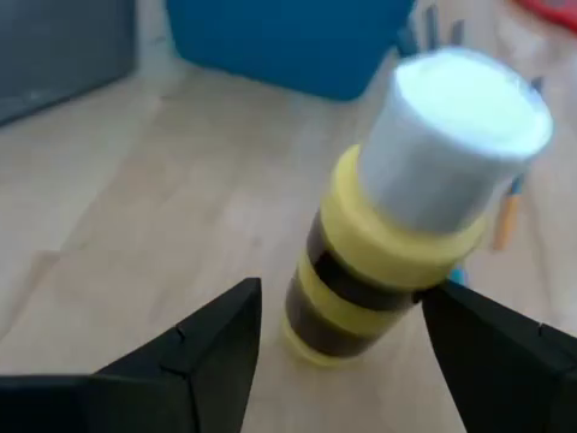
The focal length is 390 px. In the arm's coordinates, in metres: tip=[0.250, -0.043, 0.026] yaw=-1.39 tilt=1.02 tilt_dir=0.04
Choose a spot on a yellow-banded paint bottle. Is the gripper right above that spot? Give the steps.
Yellow-banded paint bottle: at (398, 260)
Going straight down, the gripper lands at: (339, 289)
Gap right in the image ≈ 0.001 m
Gap up in the image ≈ -0.010 m, after correcting for the viewing angle (in raw pixels, the point is above the landing spot)
Image right, in the arm's axes = (cos(yaw), sin(yaw)) = (cos(-1.39), sin(-1.39)) = (0.180, -0.984)
Image up, in the arm's axes = (-sin(yaw), cos(yaw)) = (0.984, 0.180)
Move = gap right × image right + gap up × image up = 0.001 × (0.180, -0.984) + (-0.010) × (0.984, 0.180) = (-0.010, -0.003) m
Target = tip + move = (0.250, -0.043) + (-0.010, -0.003) = (0.240, -0.046) m
Length of the move = √((-0.010)² + (-0.003)²) = 0.010 m
Lined up (within 0.02 m)? 0.010 < 0.02, so yes
